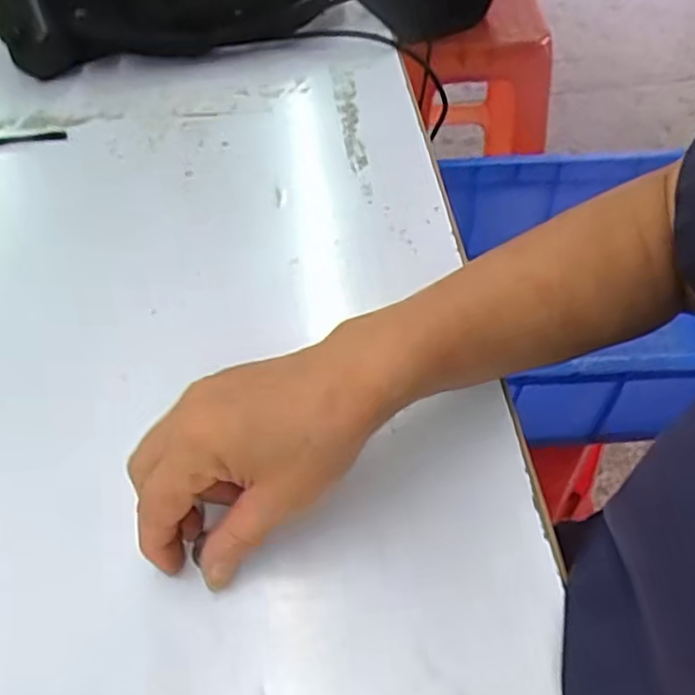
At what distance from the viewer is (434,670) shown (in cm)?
29.5

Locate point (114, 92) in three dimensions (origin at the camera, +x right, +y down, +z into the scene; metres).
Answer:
(-0.185, -0.203, 0.562)

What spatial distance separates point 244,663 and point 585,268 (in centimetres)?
24.3

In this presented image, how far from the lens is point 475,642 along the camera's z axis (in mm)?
301

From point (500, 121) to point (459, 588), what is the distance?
1.213 meters

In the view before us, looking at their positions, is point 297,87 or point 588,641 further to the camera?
point 297,87

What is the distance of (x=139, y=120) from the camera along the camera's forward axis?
54.4 centimetres

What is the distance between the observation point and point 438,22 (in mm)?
1042

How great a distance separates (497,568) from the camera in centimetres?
32.3

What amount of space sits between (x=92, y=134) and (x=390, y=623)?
42.6 cm

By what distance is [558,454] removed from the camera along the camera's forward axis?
70.3cm

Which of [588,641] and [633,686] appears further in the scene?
[588,641]

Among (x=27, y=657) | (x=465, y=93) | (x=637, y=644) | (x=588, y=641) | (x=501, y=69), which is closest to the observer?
(x=637, y=644)

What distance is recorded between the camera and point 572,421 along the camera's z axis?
0.666 m

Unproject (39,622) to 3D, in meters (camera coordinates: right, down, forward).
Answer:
(-0.140, 0.126, 0.321)

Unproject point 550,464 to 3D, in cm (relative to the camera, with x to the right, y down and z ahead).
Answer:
(20.9, 12.0, 70.3)

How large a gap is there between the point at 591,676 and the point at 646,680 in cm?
4.2

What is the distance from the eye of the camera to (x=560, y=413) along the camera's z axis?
0.658 meters

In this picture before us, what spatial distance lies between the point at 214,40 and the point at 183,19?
0.118ft

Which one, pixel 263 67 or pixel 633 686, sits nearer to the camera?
pixel 633 686

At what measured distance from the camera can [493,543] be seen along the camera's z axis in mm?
331

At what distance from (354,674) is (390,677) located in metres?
0.015

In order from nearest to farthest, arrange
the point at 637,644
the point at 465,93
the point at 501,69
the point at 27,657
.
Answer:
the point at 637,644, the point at 27,657, the point at 501,69, the point at 465,93
